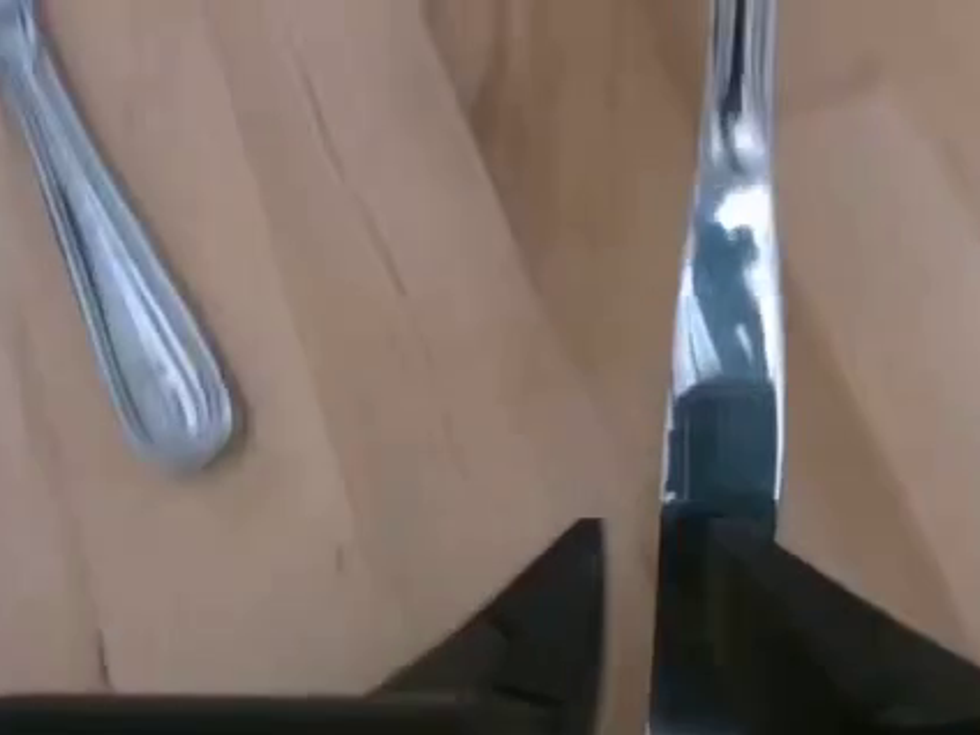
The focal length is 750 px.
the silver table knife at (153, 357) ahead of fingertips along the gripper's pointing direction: 4.0 cm
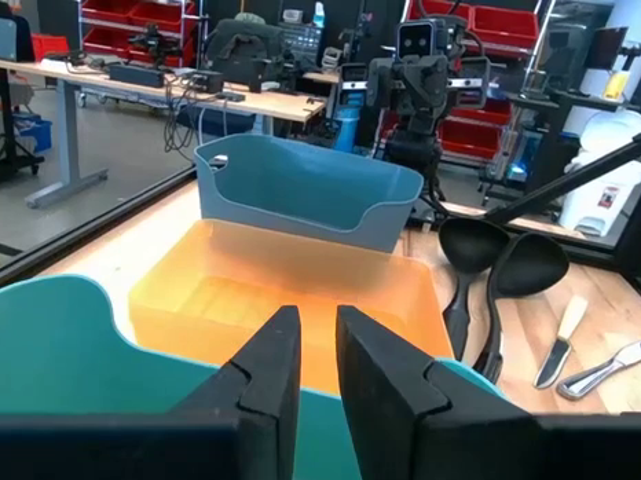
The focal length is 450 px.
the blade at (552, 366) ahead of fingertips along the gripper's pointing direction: 28.5 cm
